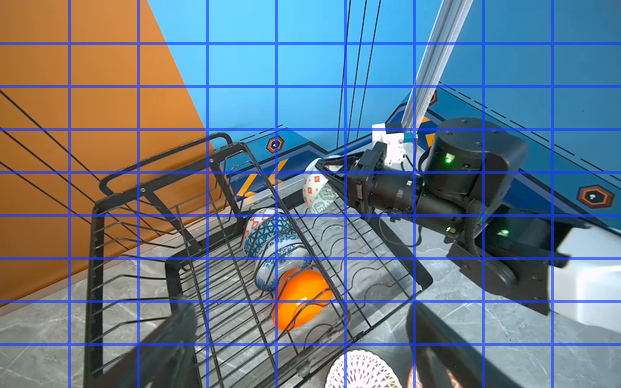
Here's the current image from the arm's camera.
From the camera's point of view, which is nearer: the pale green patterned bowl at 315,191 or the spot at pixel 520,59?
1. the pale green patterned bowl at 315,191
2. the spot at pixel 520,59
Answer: 1.
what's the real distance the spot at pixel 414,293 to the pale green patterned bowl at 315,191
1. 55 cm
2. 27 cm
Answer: 2.
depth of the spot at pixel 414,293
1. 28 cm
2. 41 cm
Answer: 2.
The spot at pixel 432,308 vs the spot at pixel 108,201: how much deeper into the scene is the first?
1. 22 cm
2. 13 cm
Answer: 2.
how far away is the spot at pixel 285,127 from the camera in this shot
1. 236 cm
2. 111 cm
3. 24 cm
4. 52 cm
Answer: 4.
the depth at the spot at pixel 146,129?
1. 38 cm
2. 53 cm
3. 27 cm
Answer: 1.
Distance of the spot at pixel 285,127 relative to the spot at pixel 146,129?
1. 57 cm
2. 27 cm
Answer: 2.
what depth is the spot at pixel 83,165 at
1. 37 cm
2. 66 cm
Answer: 1.
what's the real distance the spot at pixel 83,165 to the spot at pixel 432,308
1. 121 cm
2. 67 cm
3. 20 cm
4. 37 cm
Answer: 2.
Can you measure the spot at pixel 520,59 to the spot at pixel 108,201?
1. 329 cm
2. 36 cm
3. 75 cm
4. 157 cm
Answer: 3.
